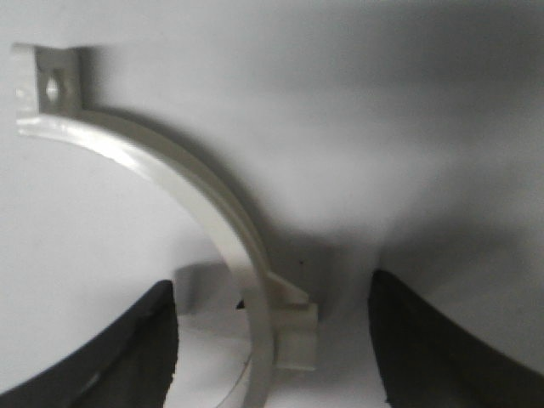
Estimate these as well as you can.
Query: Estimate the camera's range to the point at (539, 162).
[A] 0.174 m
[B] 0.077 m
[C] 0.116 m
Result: C
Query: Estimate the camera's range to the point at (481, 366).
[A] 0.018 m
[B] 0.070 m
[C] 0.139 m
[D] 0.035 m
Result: B
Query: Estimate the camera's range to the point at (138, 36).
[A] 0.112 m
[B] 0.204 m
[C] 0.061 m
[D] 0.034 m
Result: A
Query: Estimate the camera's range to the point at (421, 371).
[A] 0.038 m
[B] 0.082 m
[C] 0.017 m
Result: B
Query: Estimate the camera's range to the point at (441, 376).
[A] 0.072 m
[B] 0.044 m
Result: A
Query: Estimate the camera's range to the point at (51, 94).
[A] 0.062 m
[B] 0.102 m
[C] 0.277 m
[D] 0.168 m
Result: B
